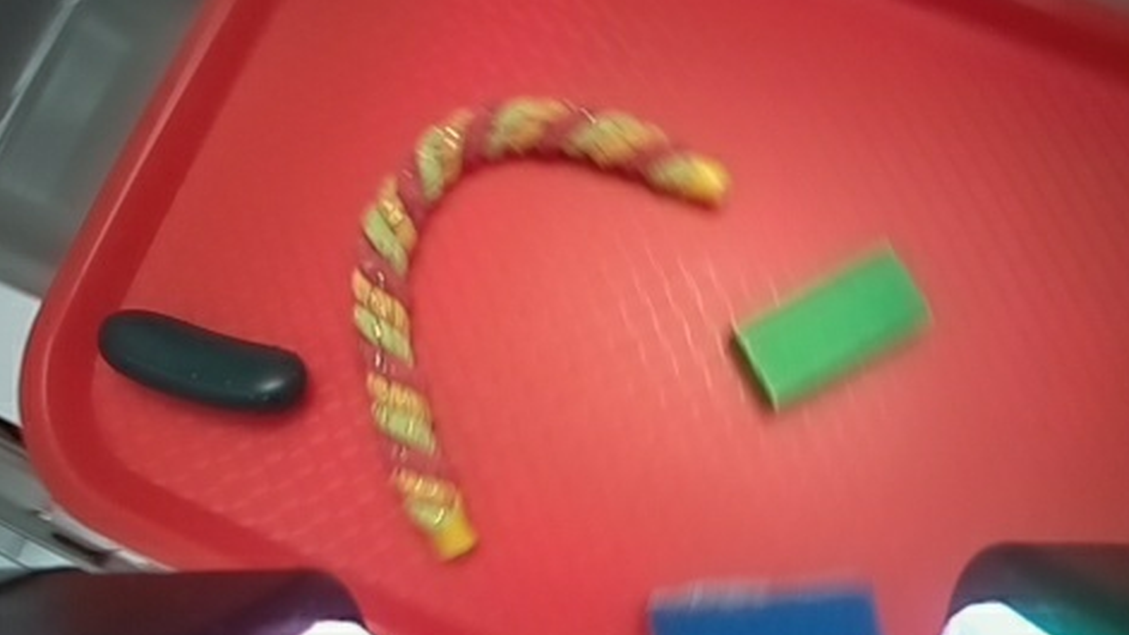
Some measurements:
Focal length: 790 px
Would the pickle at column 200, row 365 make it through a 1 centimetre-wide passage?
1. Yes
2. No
2
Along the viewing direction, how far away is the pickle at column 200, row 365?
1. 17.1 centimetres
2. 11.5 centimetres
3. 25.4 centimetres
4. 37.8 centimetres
3
